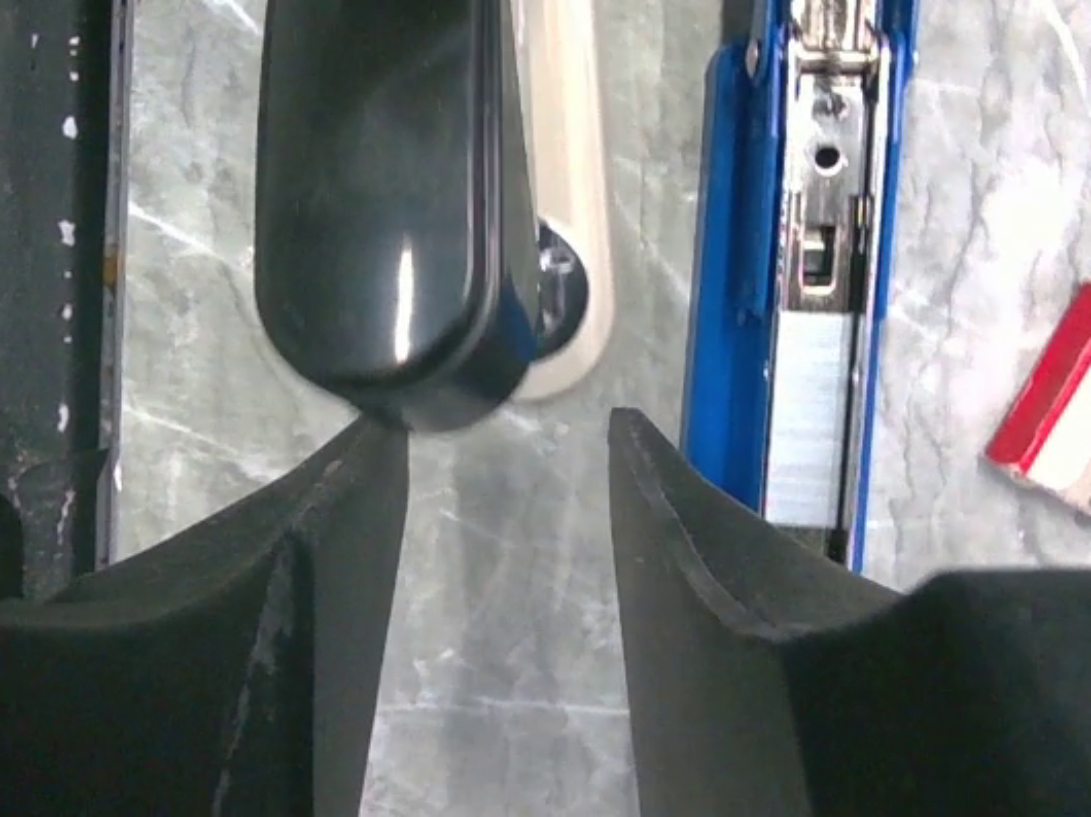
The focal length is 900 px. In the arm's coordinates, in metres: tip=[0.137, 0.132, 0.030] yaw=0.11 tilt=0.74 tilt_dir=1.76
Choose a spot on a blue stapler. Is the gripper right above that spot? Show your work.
Blue stapler: at (807, 81)
Spot straight below the gripper: (519, 395)
Offset right in the picture ≈ 0.048 m
Offset up in the picture ≈ 0.056 m
Picture right, in the arm's axes = (cos(yaw), sin(yaw)) = (cos(0.11), sin(0.11)) = (0.994, 0.110)
Picture up, in the arm's axes = (-sin(yaw), cos(yaw)) = (-0.110, 0.994)
Move = offset right · picture right + offset up · picture up = 0.048 · (0.994, 0.110) + 0.056 · (-0.110, 0.994) = (0.042, 0.061) m
Goal = tip + move = (0.137, 0.132) + (0.042, 0.061) = (0.179, 0.193) m
Length of the move = √(0.042² + 0.061²) = 0.074 m
Lined up (within 0.02 m)? 0.074 ≥ 0.02, so no
